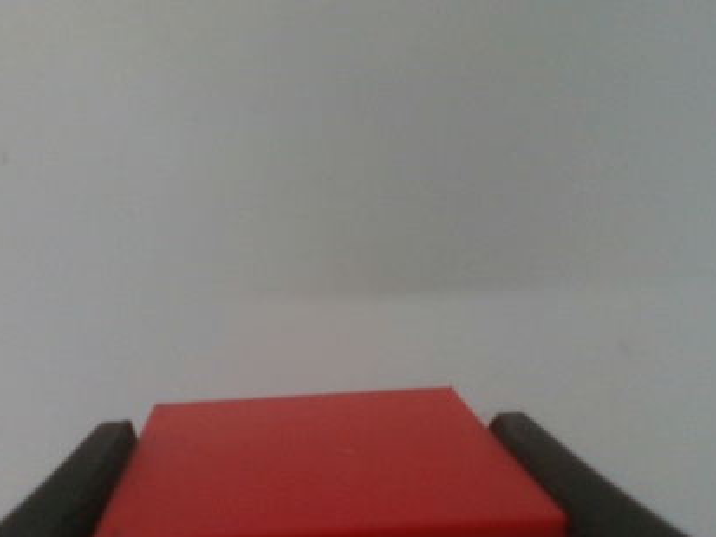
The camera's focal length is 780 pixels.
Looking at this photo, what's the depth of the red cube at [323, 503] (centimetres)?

10 cm

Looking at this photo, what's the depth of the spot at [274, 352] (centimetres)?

19 cm

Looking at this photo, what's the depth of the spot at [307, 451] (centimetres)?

12 cm

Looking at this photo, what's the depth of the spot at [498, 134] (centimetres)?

19 cm

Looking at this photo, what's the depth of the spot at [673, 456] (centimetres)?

20 cm

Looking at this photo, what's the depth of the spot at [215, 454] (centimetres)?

12 cm

